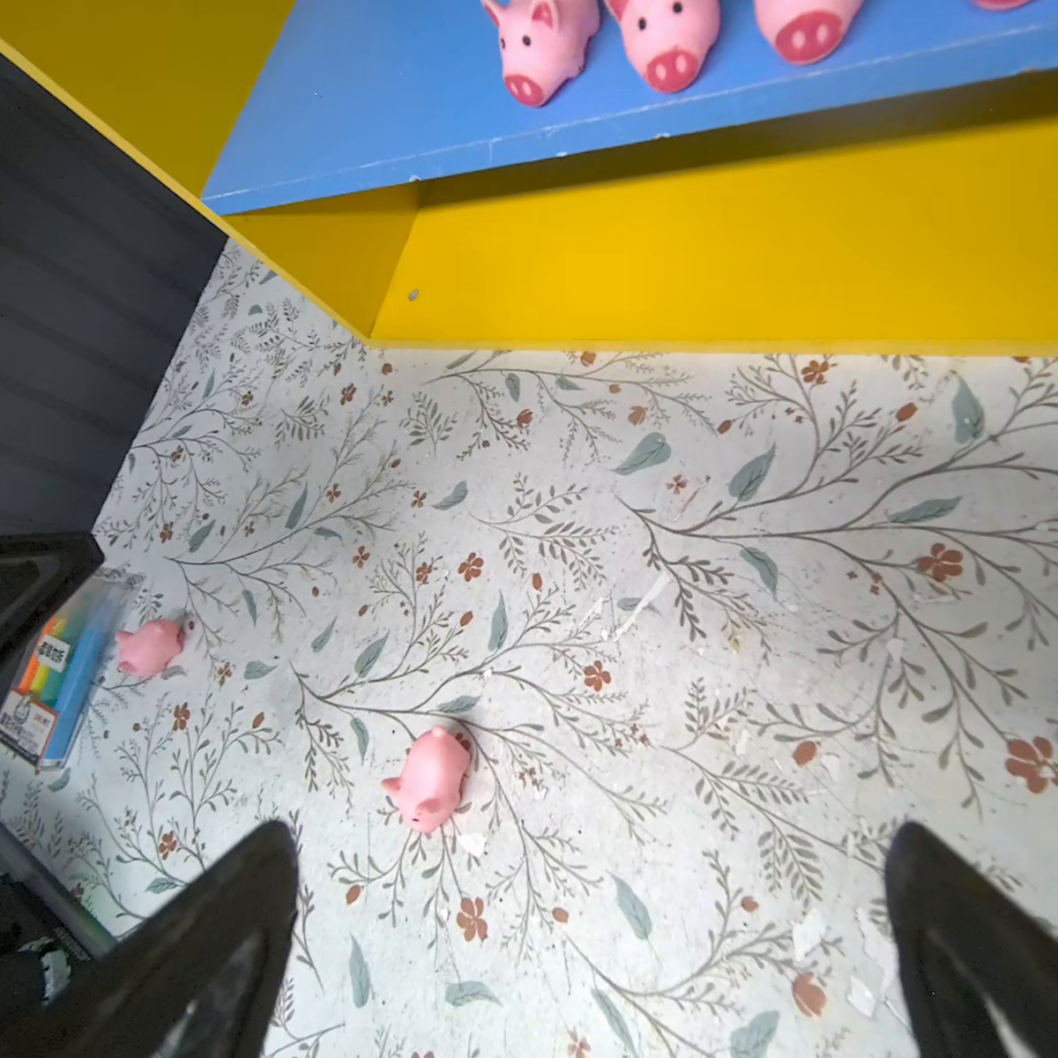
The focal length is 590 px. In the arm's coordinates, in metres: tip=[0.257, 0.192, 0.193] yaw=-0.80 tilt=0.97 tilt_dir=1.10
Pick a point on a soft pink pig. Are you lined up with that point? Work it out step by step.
Soft pink pig: pixel (531, 68)
Spot straight below the gripper: (773, 822)
Error right in the image: about -0.027 m
Error up in the image: about 0.236 m
Image right, in the arm's axes = (cos(yaw), sin(yaw)) = (cos(-0.80), sin(-0.80)) = (0.697, -0.717)
Image up, in the arm's axes = (-sin(yaw), cos(yaw)) = (0.717, 0.697)
Move = error right * image right + error up * image up = -0.027 * (0.697, -0.717) + 0.236 * (0.717, 0.697) = (0.150, 0.184) m
New position = tip + move = (0.257, 0.192) + (0.150, 0.184) = (0.407, 0.376) m
Distance to move = sqrt(0.150^2 + 0.184^2) = 0.237 m
Lined up (within 0.02 m)? 0.237 >= 0.02, so no
